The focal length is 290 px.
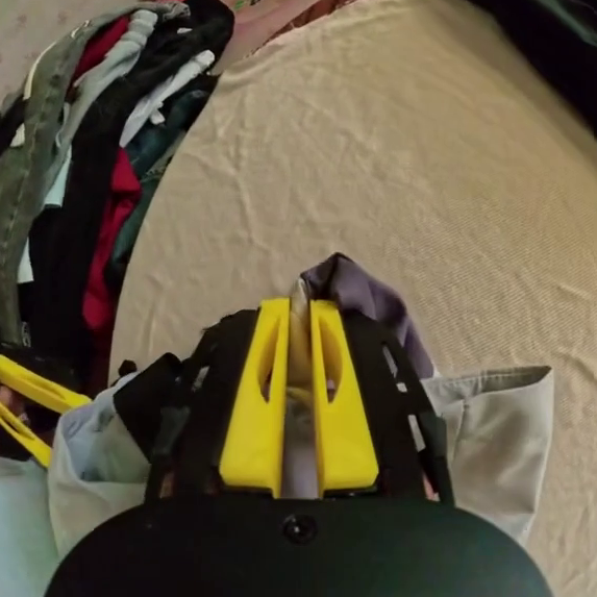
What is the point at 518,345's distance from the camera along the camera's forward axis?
0.476 feet

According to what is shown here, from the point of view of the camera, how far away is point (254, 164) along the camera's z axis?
0.770 ft

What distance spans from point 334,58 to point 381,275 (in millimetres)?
217

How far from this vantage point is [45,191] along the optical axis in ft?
0.892

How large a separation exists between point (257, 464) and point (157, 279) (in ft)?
0.790

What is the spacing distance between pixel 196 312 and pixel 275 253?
8.4 cm

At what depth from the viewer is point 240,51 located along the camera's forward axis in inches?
16.05

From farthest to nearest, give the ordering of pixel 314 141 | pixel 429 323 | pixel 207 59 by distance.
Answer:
pixel 207 59
pixel 314 141
pixel 429 323

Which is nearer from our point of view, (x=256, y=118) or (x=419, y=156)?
(x=419, y=156)

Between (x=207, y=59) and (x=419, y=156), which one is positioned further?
(x=207, y=59)

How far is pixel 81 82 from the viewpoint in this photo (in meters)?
0.242

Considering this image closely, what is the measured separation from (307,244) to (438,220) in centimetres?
9.1

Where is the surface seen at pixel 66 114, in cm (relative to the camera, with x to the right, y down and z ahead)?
(-29.1, -23.4, 25.1)

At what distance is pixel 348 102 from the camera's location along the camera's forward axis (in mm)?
210

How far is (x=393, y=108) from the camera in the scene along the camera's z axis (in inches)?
7.67

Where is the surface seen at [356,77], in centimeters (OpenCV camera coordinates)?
(5.1, -19.3, 21.0)

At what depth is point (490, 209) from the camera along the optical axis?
0.161 metres

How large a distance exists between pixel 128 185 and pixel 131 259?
4.38 inches

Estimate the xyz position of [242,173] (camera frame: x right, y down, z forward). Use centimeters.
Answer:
(-4.9, -10.9, 23.8)

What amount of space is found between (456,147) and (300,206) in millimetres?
124

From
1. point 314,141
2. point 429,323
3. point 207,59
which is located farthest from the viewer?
point 207,59

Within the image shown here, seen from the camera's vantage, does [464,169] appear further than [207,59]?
No

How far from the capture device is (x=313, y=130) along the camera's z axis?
218mm
